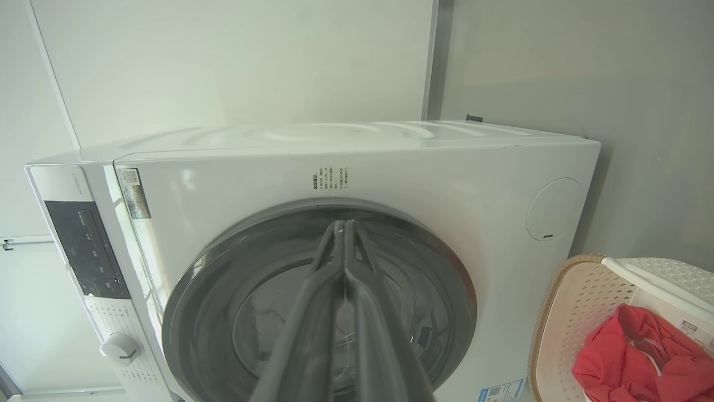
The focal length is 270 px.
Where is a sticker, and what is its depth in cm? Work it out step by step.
Position in the image: (331, 177)
Edges: (312, 178), (348, 178)
Apparent span = 348 − 312 = 36 px
Real span ≈ 4.9 cm
Depth = focal length × real span ÷ apparent span = 270 × 4.9 ÷ 36 = 36.8 cm
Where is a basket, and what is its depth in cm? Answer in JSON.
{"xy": [662, 285], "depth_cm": 25.5}
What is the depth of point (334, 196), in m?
0.384
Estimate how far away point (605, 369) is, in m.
0.375
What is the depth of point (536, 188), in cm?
43.9
